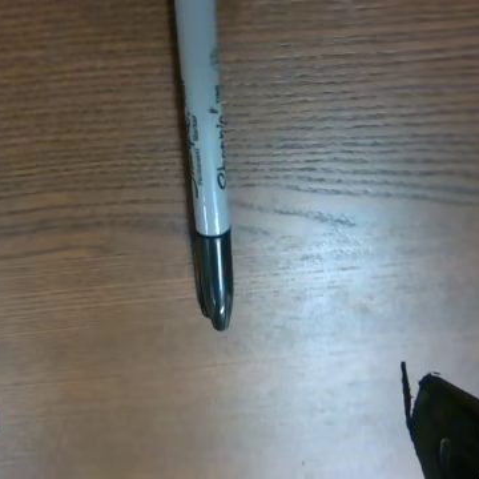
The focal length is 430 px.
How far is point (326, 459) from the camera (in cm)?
27.1
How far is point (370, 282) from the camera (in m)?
0.189
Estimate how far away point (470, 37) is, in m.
0.136
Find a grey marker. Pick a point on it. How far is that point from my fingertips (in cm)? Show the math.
Where the fingertips would meet: at (201, 396), depth ≈ 9.5 cm
Grey marker: at (208, 265), depth ≈ 16.3 cm
Forward = object depth - fingertip depth = 16.3 - 9.5 = 6.8 cm
Right of the fingertips ≈ 0.2 cm
Down from the fingertips ≈ -2.5 cm
Straight-line distance = √(forward² + right² + down²) = √(6.8² + 0.2² + (-2.5)²) = 7.2 cm
